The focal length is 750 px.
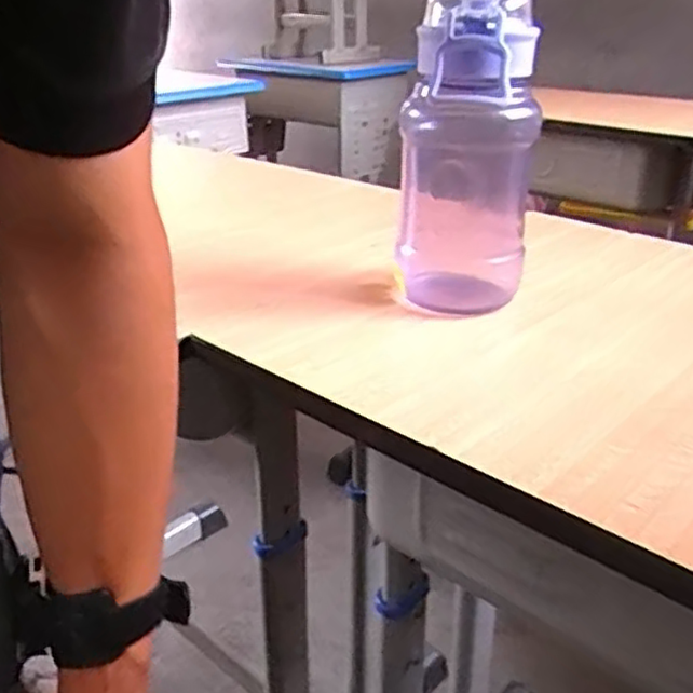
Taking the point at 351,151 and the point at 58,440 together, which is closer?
the point at 58,440

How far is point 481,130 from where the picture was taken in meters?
0.521

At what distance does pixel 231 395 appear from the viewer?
2.373 ft

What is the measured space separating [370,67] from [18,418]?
6.129ft

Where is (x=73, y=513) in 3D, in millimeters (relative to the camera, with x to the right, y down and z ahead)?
(-120, 74, 330)

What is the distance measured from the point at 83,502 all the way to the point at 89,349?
69 millimetres

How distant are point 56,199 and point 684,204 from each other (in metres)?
1.225

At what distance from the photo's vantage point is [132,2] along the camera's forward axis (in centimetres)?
26.3

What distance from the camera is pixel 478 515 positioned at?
18.29 inches

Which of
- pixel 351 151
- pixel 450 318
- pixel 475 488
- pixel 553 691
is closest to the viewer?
pixel 475 488

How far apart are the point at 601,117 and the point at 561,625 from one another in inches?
40.72

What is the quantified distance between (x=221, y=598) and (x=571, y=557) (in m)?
0.897

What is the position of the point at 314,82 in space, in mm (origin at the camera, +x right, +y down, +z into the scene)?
(-94, -777, 2188)

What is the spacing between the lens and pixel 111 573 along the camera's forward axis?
1.101ft

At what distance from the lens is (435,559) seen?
0.514 meters

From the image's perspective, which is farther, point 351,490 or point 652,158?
point 652,158

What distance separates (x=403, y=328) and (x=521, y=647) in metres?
0.756

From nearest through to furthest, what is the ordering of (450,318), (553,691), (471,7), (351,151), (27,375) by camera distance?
1. (27,375)
2. (471,7)
3. (450,318)
4. (553,691)
5. (351,151)

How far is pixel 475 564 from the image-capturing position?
485mm

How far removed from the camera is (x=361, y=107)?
7.024ft

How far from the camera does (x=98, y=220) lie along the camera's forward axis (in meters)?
0.297

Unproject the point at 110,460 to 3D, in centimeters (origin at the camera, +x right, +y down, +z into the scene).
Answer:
(-10.1, 4.9, 32.1)

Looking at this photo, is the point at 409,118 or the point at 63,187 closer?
the point at 63,187
